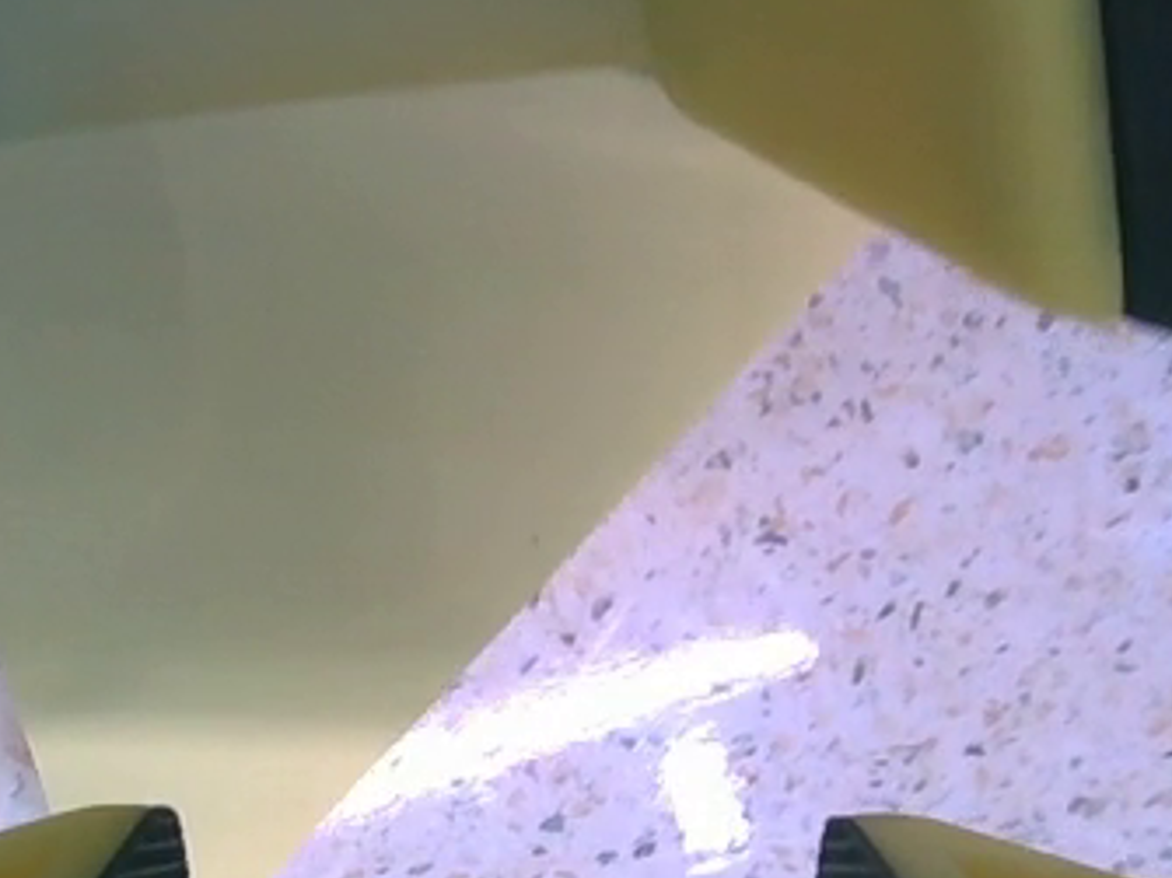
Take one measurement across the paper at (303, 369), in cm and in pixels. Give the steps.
Actual span ~ 6.9 cm
Edges: (57, 140), (536, 586)
Apparent span = sqrt((536 - 57)**2 + (586 - 140)**2) = 654 px
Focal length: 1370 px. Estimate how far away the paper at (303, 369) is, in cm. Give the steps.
Distance from the camera = focal length * actual span / apparent span = 1370 * 6.9 / 654 = 14.5 cm
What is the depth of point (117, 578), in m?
0.138
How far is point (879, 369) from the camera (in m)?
0.164
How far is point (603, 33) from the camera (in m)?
0.147
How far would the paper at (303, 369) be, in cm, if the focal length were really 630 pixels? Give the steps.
Distance from the camera = focal length * actual span / apparent span = 630 * 6.9 / 654 = 6.6 cm
